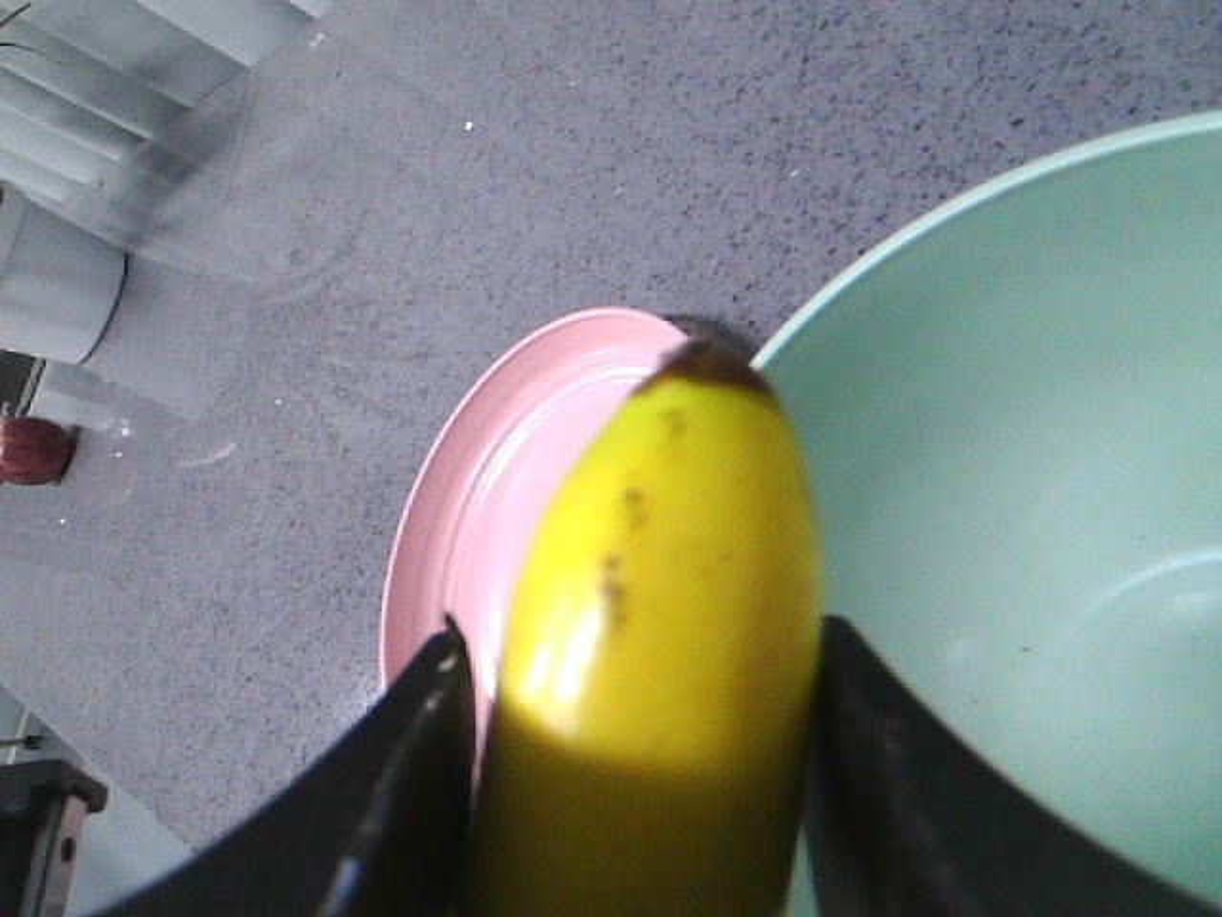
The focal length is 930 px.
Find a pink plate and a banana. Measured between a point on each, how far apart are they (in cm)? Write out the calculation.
Pink plate: at (503, 453), depth ≈ 40.6 cm
Banana: at (642, 778), depth ≈ 8.3 cm
Offset in the image plane ≈ 5.7 cm
Depth offset = 40.6 - 8.3 = 32.3 cm
Straight-line distance = sqrt(offset in the image plane^2 + depth offset^2) = sqrt(5.7^2 + 32.3^2) = 32.8 cm
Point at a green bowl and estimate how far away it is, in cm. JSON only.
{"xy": [999, 386], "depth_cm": 20.6}
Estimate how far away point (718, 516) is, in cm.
8.9
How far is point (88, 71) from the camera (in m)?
1.045
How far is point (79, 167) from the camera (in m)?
1.293
